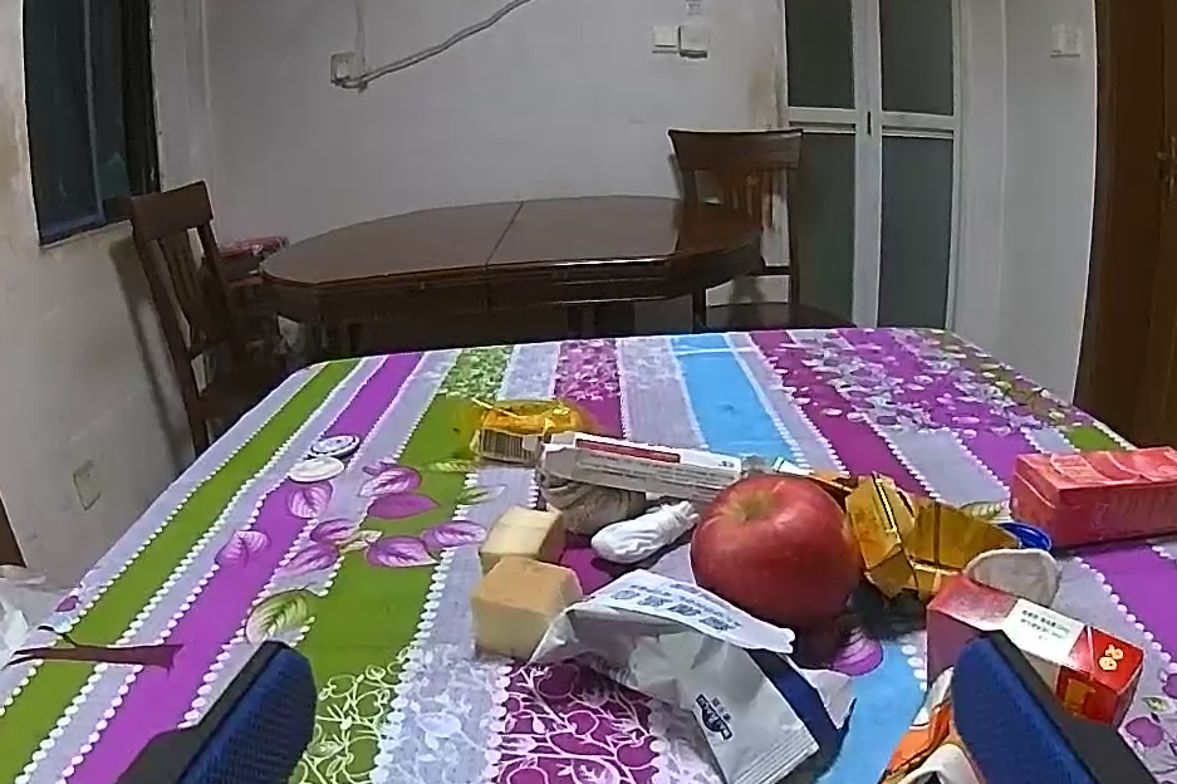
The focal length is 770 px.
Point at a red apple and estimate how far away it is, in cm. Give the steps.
Position in the image: (773, 544)
Opposite edges: (707, 508), (854, 585)
Apparent size = √((854 − 707)² + (585 − 508)²) = 166 px
Real size ≈ 7.5 cm
Depth = focal length × real size / apparent size = 770 × 7.5 / 166 = 34.8 cm
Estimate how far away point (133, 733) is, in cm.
27.8
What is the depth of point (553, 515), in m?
0.417
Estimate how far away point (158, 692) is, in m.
0.306
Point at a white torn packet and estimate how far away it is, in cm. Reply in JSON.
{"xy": [662, 635], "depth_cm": 29.2}
